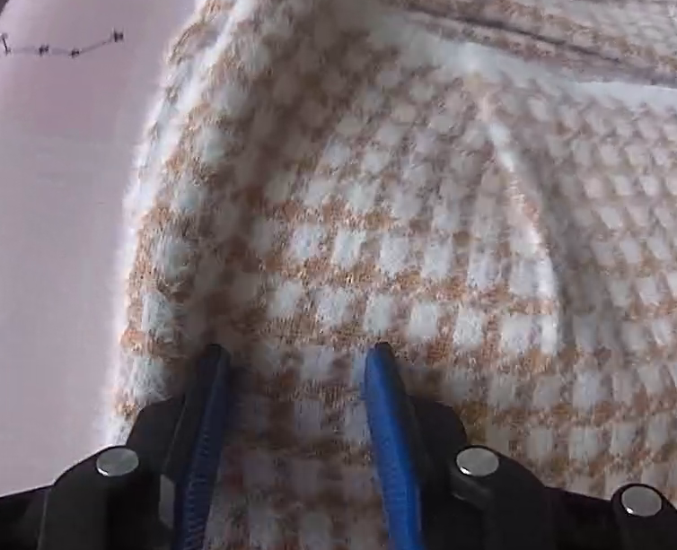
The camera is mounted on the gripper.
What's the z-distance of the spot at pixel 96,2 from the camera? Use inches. 7.7 inches.
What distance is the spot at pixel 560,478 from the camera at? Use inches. 4.8 inches.
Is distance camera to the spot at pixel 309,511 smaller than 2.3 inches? No.
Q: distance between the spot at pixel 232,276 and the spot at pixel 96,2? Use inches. 6.0 inches.
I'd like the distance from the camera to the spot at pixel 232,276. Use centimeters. 12.8 centimeters.
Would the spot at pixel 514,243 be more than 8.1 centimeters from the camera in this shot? Yes.
